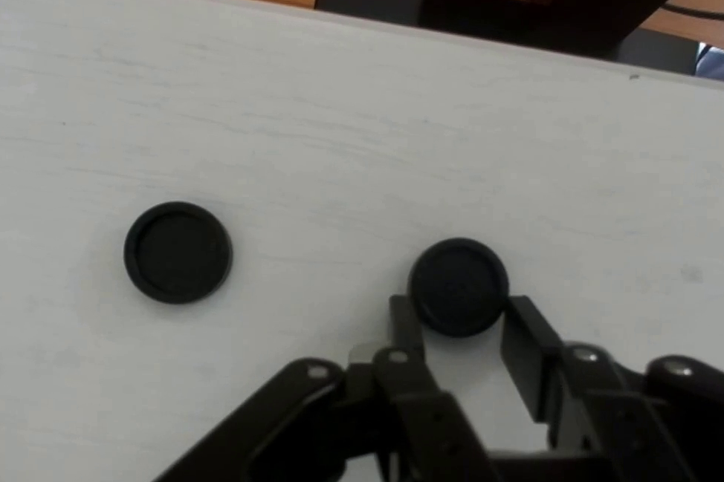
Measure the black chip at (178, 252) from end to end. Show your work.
Real span ≈ 3.1 cm
Edges: (124, 252), (231, 252)
Span in the image = 231 - 124 = 107 px
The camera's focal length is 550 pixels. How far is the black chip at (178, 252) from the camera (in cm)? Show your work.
Depth = focal length * real span / span in the image = 550 * 3.1 / 107 = 15.9 cm
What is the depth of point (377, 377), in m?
0.12
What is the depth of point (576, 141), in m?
0.18
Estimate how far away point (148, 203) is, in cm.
16.9
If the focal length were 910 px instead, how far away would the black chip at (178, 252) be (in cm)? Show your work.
Depth = focal length * real span / span in the image = 910 * 3.1 / 107 = 26.4 cm
